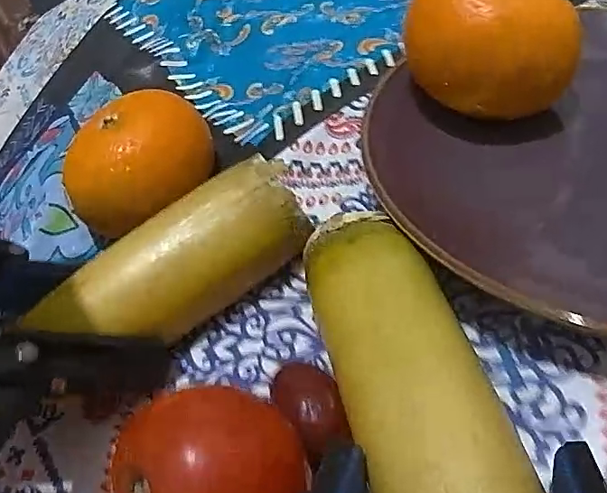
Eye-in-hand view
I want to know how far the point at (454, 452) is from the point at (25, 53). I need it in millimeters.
442 millimetres

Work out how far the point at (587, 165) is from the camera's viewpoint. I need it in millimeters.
174 millimetres

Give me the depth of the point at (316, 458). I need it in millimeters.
133 millimetres

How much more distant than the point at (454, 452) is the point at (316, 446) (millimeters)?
32 millimetres

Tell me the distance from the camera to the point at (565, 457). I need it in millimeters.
95 millimetres

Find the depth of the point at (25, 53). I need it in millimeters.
396 millimetres

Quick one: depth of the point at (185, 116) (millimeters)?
210 millimetres

